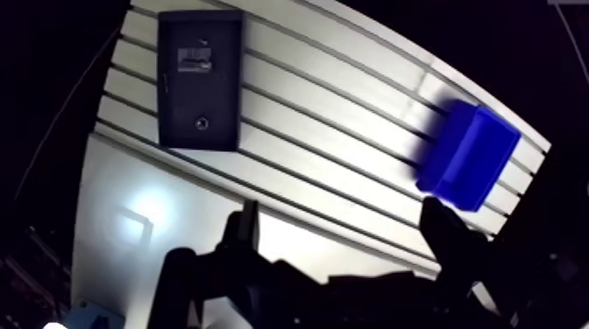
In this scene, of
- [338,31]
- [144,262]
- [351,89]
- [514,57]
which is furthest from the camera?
[514,57]

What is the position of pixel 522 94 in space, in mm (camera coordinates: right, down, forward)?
(1256, -387, 1393)

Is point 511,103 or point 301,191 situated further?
point 511,103

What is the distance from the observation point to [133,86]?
1.623 feet

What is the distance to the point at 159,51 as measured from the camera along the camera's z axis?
447 millimetres

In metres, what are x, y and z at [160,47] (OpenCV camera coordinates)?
(-0.178, -0.178, 0.451)

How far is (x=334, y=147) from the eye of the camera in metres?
0.525

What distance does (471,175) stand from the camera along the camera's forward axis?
0.512 meters

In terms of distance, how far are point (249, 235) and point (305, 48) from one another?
0.395 meters

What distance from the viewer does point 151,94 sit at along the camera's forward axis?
0.500 metres

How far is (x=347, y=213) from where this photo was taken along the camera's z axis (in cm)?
56.7

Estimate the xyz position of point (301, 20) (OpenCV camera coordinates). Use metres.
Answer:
(0.028, -0.215, 0.455)

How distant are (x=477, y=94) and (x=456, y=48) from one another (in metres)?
1.064

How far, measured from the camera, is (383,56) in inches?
18.51

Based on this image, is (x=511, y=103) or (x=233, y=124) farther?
(x=511, y=103)

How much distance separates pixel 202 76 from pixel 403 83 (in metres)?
0.307

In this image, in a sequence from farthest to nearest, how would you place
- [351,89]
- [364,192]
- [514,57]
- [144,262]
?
[514,57] > [144,262] > [364,192] > [351,89]

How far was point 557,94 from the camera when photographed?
4.537ft

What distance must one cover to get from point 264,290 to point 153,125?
0.479 m

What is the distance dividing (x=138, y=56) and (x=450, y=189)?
22.20 inches

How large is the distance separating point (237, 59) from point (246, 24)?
0.053 m

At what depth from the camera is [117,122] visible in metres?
0.516
